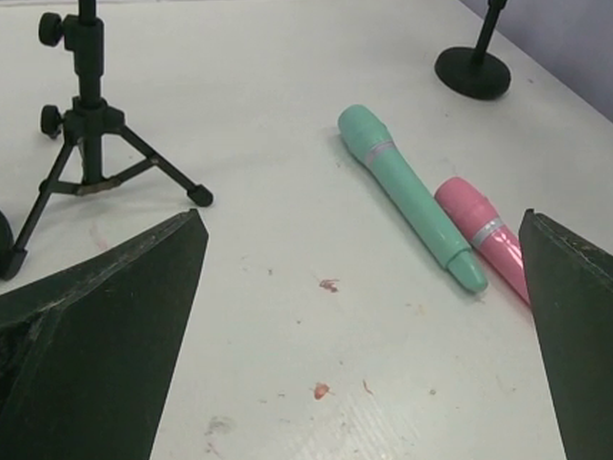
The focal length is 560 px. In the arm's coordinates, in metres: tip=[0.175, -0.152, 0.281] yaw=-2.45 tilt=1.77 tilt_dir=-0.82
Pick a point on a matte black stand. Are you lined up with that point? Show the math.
Matte black stand: at (90, 120)
Going straight down, the gripper lands: below the image
Offset right in the image ≈ -0.163 m
Offset up in the image ≈ 0.223 m
Image right, in the arm's axes = (cos(yaw), sin(yaw)) = (cos(-2.45), sin(-2.45)) = (-0.770, -0.638)
Image up, in the arm's axes = (-sin(yaw), cos(yaw)) = (0.638, -0.770)
Move = offset right × image right + offset up × image up = -0.163 × (-0.770, -0.638) + 0.223 × (0.638, -0.770) = (0.268, -0.068) m
Goal = tip + move = (0.175, -0.152) + (0.268, -0.068) = (0.443, -0.220) m
Length of the move = √(0.268² + (-0.068)²) = 0.276 m
Lined up (within 0.02 m)? 0.276 ≥ 0.02, so no
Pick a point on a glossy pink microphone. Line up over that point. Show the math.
Glossy pink microphone: at (469, 207)
Going straight down, the gripper lands: below the image
Offset right in the image ≈ 0.157 m
Offset up in the image ≈ 0.285 m
Image right, in the arm's axes = (cos(yaw), sin(yaw)) = (cos(-2.45), sin(-2.45)) = (-0.770, -0.638)
Image up, in the arm's axes = (-sin(yaw), cos(yaw)) = (0.638, -0.770)
Move = offset right × image right + offset up × image up = 0.157 × (-0.770, -0.638) + 0.285 × (0.638, -0.770) = (0.061, -0.320) m
Goal = tip + move = (0.175, -0.152) + (0.061, -0.320) = (0.236, -0.472) m
Length of the move = √(0.061² + (-0.320)²) = 0.326 m
Lined up to begin with (within 0.02 m)? 0.326 ≥ 0.02, so no
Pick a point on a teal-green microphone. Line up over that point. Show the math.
Teal-green microphone: at (367, 139)
Going straight down, the gripper lands: below the image
Offset right in the image ≈ 0.054 m
Offset up in the image ≈ 0.357 m
Image right, in the arm's axes = (cos(yaw), sin(yaw)) = (cos(-2.45), sin(-2.45)) = (-0.770, -0.638)
Image up, in the arm's axes = (-sin(yaw), cos(yaw)) = (0.638, -0.770)
Move = offset right × image right + offset up × image up = 0.054 × (-0.770, -0.638) + 0.357 × (0.638, -0.770) = (0.186, -0.309) m
Goal = tip + move = (0.175, -0.152) + (0.186, -0.309) = (0.361, -0.461) m
Length of the move = √(0.186² + (-0.309)²) = 0.361 m
Lined up to begin with (within 0.02 m)? 0.361 ≥ 0.02, so no
